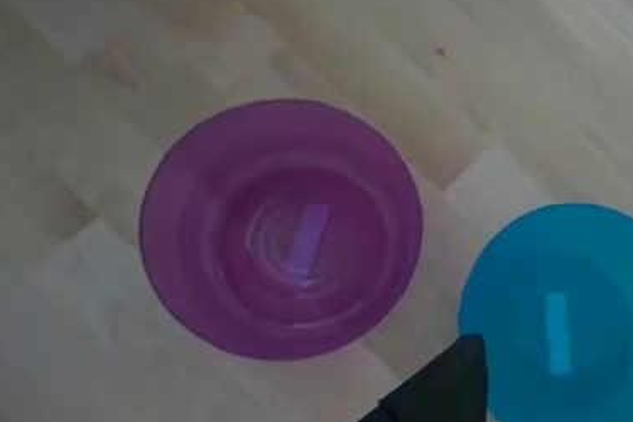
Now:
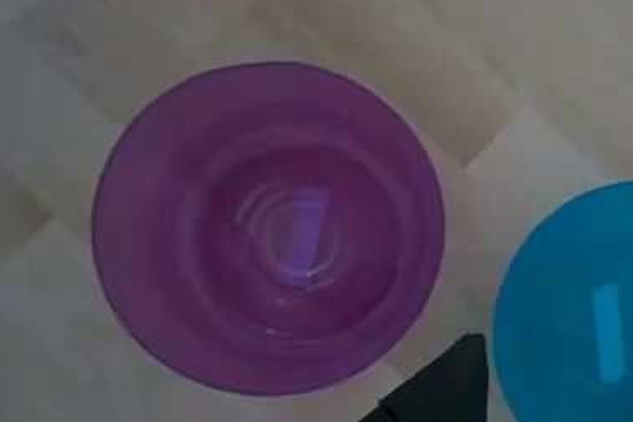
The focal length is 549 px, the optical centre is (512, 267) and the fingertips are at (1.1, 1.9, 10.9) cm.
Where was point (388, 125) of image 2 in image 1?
[381, 153]
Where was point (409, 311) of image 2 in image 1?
[387, 304]
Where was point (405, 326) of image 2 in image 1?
[382, 315]
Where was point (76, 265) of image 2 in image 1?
[115, 258]
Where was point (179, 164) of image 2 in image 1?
[207, 180]
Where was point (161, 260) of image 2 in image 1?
[189, 254]
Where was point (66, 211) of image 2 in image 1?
[111, 213]
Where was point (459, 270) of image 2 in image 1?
[430, 273]
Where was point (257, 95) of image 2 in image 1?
[277, 125]
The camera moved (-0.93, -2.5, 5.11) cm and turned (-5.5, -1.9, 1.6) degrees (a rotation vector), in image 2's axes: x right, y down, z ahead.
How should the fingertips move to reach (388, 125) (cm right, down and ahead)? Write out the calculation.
In image 1: (381, 153)
Lens distortion: small
Corrected for the turn = (381, 153) rotated by (5.5, 1.9, -1.6) degrees = (393, 101)
Disparity in y = 101 − 125 = -24 px
Pixels from centre = 101 − 267 = -166 px
Depth = (focal length × move down − pixels from centre × move ahead) ÷ disparity = (549 × (-2.5) − (-166) × 5.11) ÷ (-24) = (-1372.5 − (-848.26)) ÷ (-24) = -524.24 ÷ (-24) = 21.8 cm
Right of the camera = (x − centre x) × depth ÷ focal length = (388 − 512) × 21.8 ÷ 549 = -4.9 cm
Down from the camera = (y − centre y) × depth ÷ focal length = (125 − 267) × 21.8 ÷ 549 = -5.6 cm
Offset = (right, down, depth) − fingertips = (-4.9, -5.6, 21.8) − (1.1, 1.9, 10.9) = (-6.0, -7.5, 10.9) cm
Between the fingers? no
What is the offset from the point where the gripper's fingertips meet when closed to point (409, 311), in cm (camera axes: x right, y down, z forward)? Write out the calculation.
In image 1: (387, 304)
Lens distortion: small
Corrected for the turn = (387, 304) rotated by (5.5, 1.9, -1.6) degrees = (407, 254)
Disparity in y = 254 − 311 = -57 px
Pixels from centre = 254 − 267 = -13 px
Depth = (focal length × move down − pixels from centre × move ahead) ÷ disparity = (549 × (-2.5) − (-13) × 5.11) ÷ (-57) = (-1372.5 − (-66.43)) ÷ (-57) = -1306.07 ÷ (-57) = 22.9 cm
Right of the camera = (x − centre x) × depth ÷ focal length = (409 − 512) × 22.9 ÷ 549 = -4.3 cm
Down from the camera = (y − centre y) × depth ÷ focal length = (311 − 267) × 22.9 ÷ 549 = 1.8 cm
Offset = (right, down, depth) − fingertips = (-4.3, 1.8, 22.9) − (1.1, 1.9, 10.9) = (-5.4, -0.1, 12.0) cm
Between the fingers? no
